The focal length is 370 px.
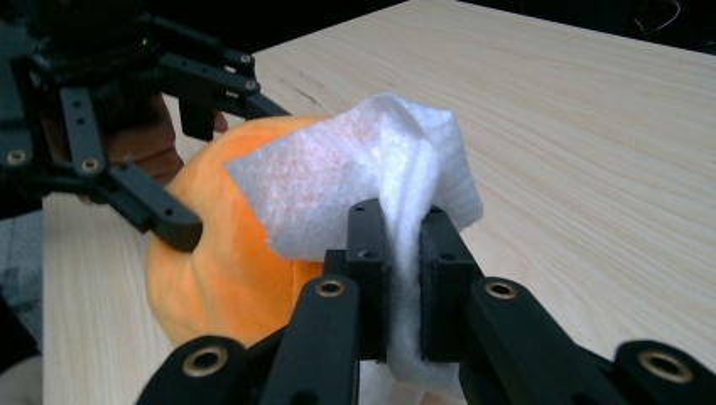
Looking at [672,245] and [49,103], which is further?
[672,245]

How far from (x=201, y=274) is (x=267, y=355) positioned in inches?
2.75

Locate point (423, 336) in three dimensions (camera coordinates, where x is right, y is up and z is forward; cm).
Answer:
(1.4, -2.9, 8.0)

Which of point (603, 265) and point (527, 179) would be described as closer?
point (603, 265)

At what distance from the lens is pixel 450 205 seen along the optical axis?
0.358 ft

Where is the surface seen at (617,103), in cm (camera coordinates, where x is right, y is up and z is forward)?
(23.0, 8.7, 32.3)

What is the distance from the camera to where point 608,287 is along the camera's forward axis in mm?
196

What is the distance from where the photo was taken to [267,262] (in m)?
0.115

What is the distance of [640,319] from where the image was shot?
0.182 meters

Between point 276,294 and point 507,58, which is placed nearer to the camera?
point 276,294

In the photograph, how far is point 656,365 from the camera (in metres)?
0.053

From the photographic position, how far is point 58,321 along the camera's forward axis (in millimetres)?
224

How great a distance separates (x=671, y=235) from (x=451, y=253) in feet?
0.713

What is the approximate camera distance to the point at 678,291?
0.625 feet

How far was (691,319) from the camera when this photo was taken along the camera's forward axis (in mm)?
179

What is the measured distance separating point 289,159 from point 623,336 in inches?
7.14

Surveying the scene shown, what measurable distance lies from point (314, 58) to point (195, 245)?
39.8 cm

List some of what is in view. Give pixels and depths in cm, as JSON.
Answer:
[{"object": "white wet wipe", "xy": [372, 167], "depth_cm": 10.4}]
